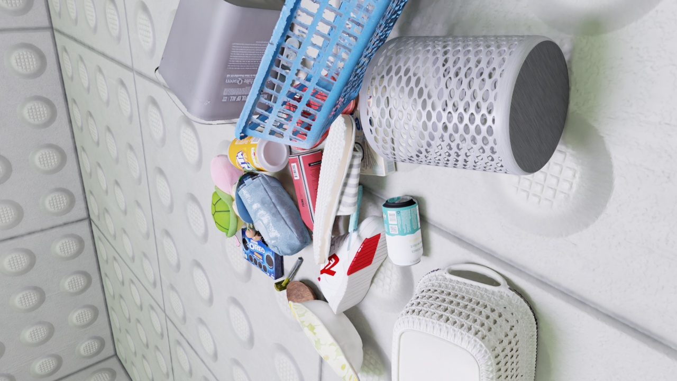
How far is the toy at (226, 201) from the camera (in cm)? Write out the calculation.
Edges: (226, 155), (226, 237)
Physical span parallel to the image plane ≈ 19.6 cm
Span in pixels = 237 − 155 = 82 px
Focal length ≈ 490 px
Distance = focal length × physical span ÷ span in pixels = 490 × 19.6 ÷ 82 = 117.1 cm
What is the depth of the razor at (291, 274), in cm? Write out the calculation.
Edges: (303, 260), (275, 289)
Physical span parallel to the image plane ≈ 9.1 cm
Span in pixels = √((303 − 275)² + (289 − 260)²) = 40 px
Distance = focal length × physical span ÷ span in pixels = 490 × 9.1 ÷ 40 = 111.5 cm
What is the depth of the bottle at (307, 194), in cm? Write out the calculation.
Edges: (320, 149), (310, 230)
Physical span parallel to the image plane ≈ 15.5 cm
Span in pixels = √((320 − 310)² + (230 − 149)²) = 82 px
Distance = focal length × physical span ÷ span in pixels = 490 × 15.5 ÷ 82 = 92.6 cm
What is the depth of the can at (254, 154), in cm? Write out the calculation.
Edges: (228, 148), (287, 162)
Physical span parallel to the image plane ≈ 12.8 cm
Span in pixels = √((287 − 228)² + (162 − 148)²) = 61 px
Distance = focal length × physical span ÷ span in pixels = 490 × 12.8 ÷ 61 = 102.8 cm
